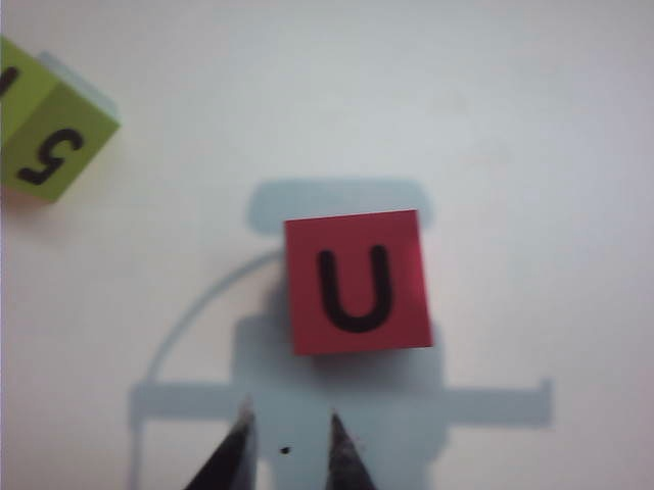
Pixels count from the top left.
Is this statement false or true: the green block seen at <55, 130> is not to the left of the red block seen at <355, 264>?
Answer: False
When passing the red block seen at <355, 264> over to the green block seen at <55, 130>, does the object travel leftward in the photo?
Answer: Yes
